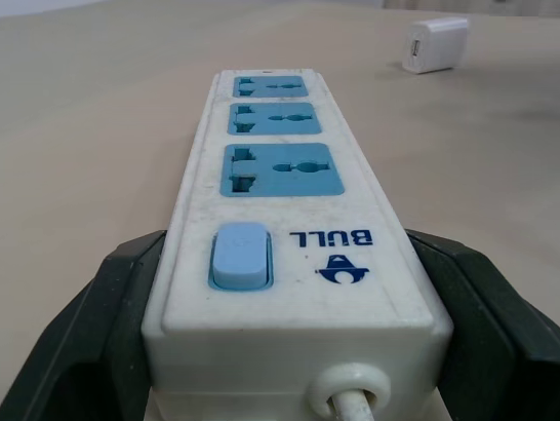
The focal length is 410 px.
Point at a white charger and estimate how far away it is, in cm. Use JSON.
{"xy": [436, 43], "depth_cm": 30.2}
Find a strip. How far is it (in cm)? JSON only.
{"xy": [278, 162], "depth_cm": 12.2}
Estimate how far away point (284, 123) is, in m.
0.147
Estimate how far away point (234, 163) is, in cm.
12.2
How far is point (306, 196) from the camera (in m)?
0.104
